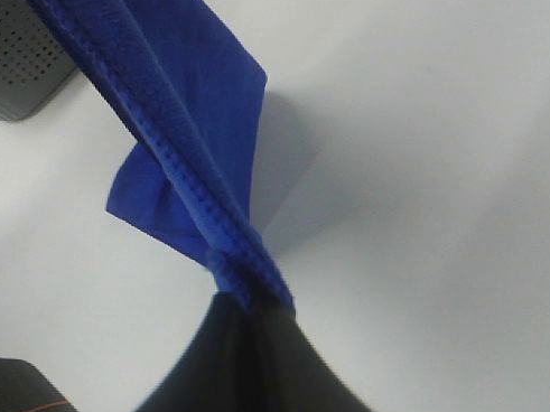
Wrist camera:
Okay, the point at [43, 309] versus the point at [454, 410]: which one's closer to the camera?
The point at [454, 410].
What is the distance between the camera and the point at [406, 252]? Round it.
About 48 cm.
The point at [311, 180] from the point at [500, 349], distance? Round it.
About 20 cm.
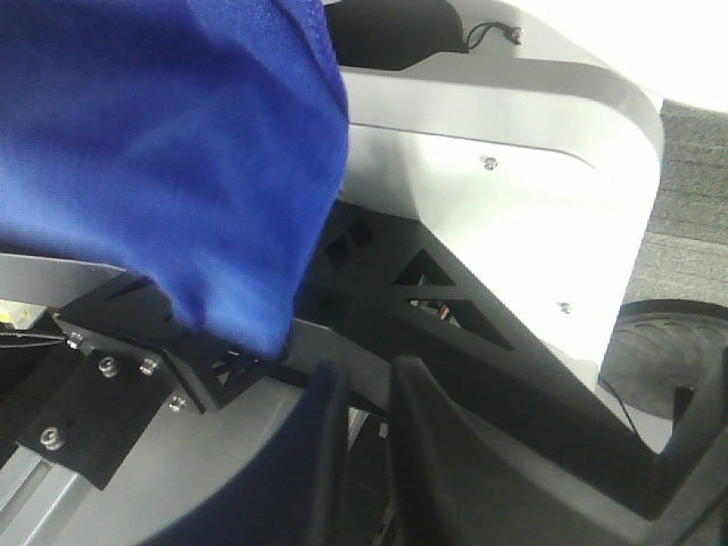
What is the distance between the camera and the point at [587, 66]? Round it.
About 35 cm.
The point at [9, 420] from the point at [353, 232], distance? Round it.
About 25 cm.
